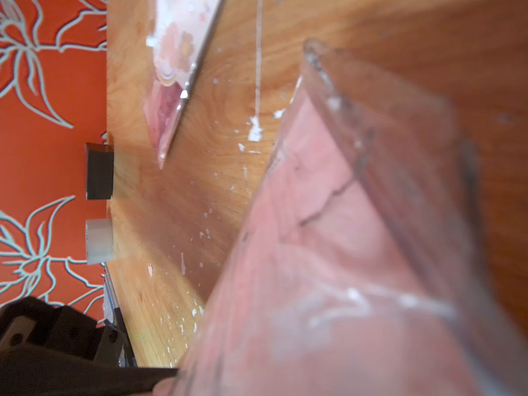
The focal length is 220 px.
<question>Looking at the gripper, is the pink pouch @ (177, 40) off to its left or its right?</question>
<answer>left</answer>
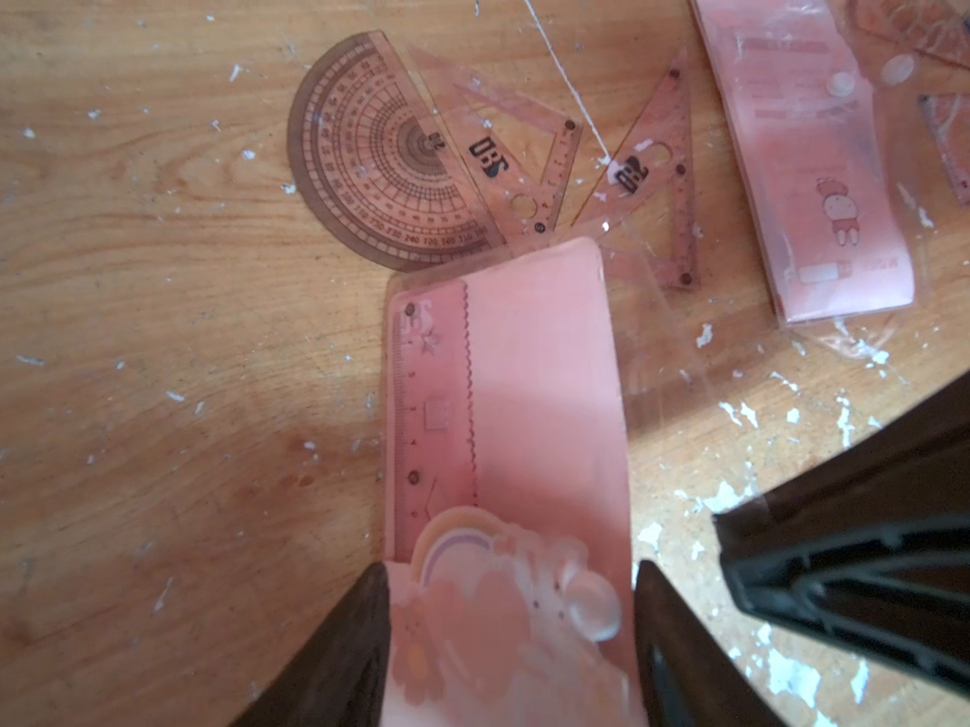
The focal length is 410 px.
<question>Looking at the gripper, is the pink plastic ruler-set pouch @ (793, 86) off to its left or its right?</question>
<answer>right</answer>
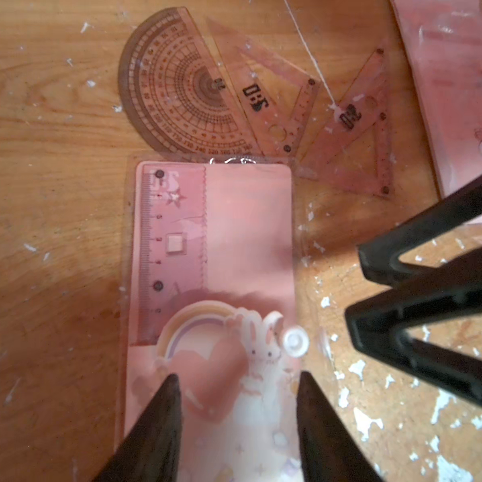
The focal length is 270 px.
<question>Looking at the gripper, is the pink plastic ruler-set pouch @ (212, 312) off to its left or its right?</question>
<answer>left</answer>
